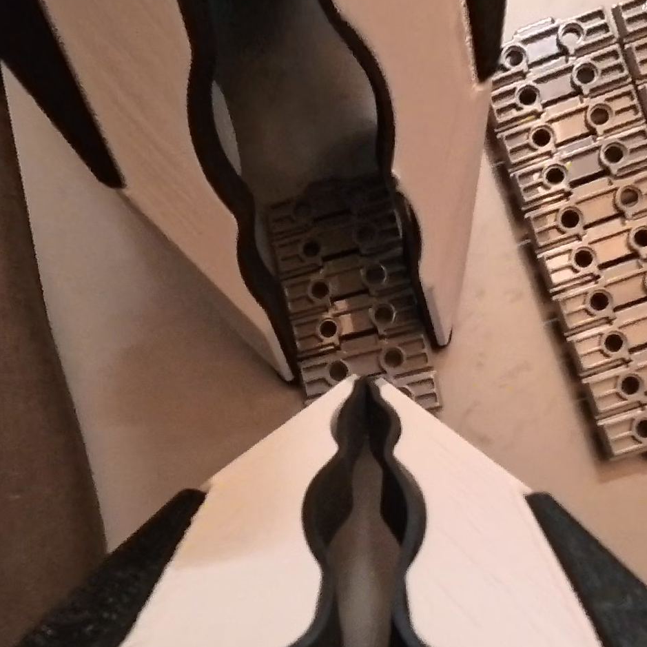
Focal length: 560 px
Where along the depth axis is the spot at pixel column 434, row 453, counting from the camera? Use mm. 102mm
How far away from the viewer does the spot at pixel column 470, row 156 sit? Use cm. 12.8cm
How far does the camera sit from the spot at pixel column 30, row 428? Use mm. 168mm
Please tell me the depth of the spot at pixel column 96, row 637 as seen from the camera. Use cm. 6.7cm
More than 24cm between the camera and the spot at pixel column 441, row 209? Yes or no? no
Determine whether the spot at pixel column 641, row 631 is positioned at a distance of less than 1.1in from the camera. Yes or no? no
